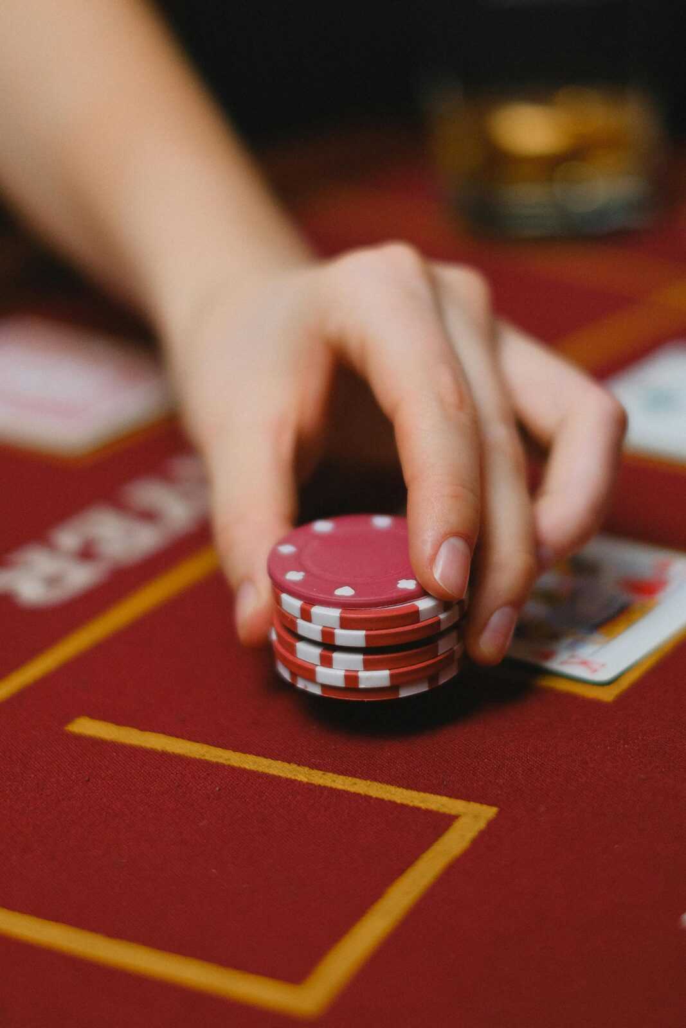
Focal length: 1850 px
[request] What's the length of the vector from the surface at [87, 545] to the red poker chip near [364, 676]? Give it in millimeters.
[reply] The 3D distance between the surface at [87, 545] and the red poker chip near [364, 676] comes to 120 mm.
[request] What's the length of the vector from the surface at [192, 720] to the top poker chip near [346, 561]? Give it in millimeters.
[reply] The 3D distance between the surface at [192, 720] and the top poker chip near [346, 561] comes to 46 mm.
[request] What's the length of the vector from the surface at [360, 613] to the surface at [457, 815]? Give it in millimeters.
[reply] The 3D distance between the surface at [360, 613] and the surface at [457, 815] comes to 44 mm.
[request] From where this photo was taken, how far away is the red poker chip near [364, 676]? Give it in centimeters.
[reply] The depth of the red poker chip near [364, 676] is 37.4 cm.
